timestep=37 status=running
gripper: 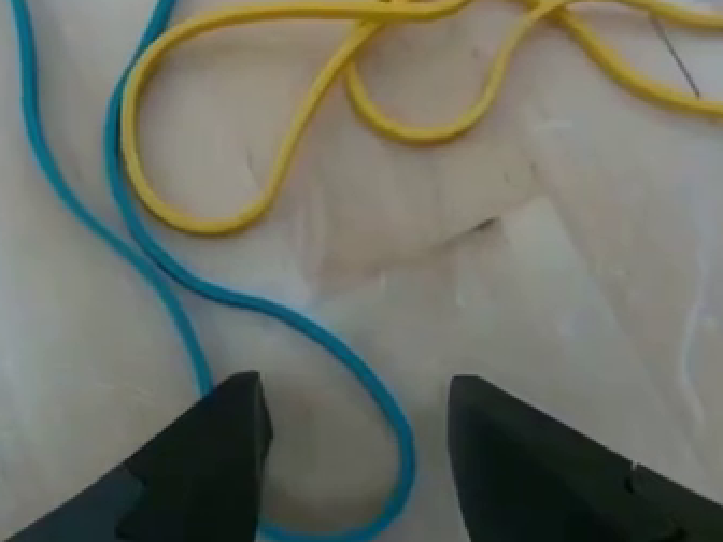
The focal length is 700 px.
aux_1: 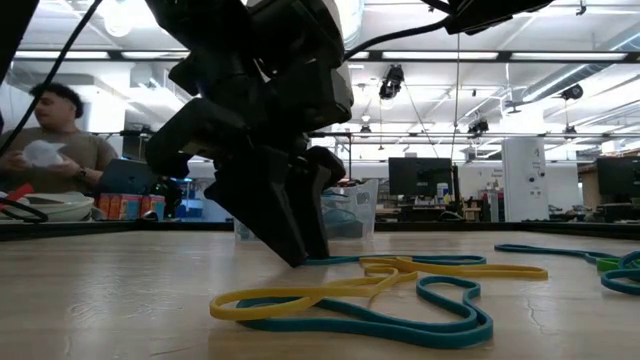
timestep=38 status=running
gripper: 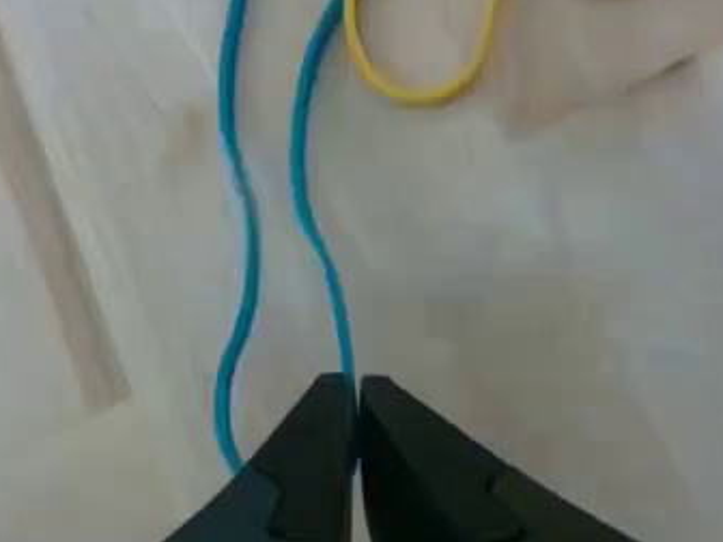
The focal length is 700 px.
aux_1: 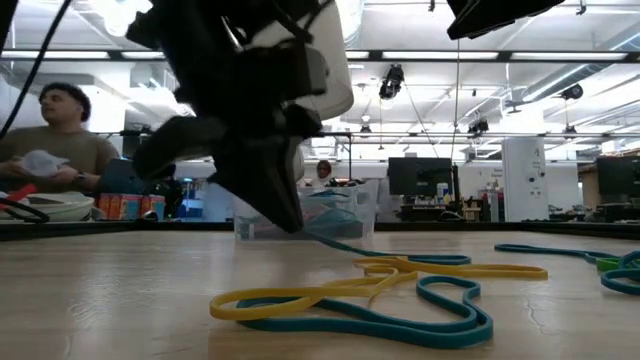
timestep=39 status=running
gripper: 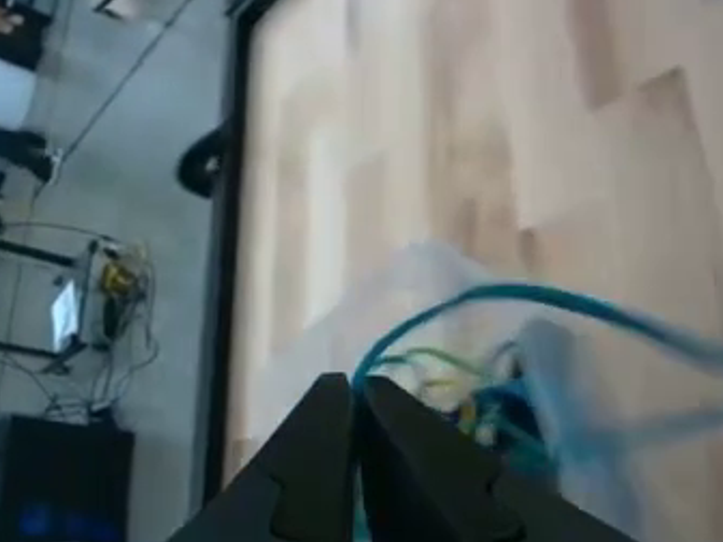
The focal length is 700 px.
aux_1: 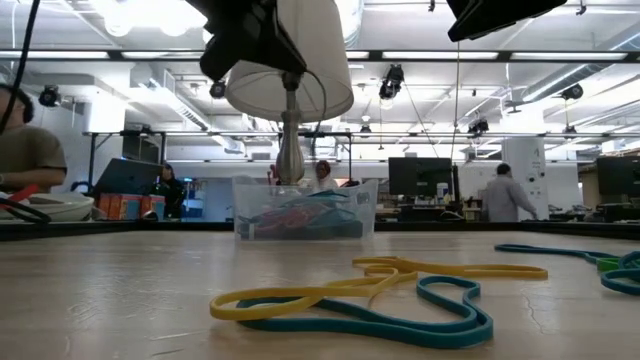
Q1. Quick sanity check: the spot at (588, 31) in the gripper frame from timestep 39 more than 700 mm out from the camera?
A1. Nope

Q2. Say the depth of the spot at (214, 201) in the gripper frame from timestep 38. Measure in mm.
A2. It's 139 mm away.

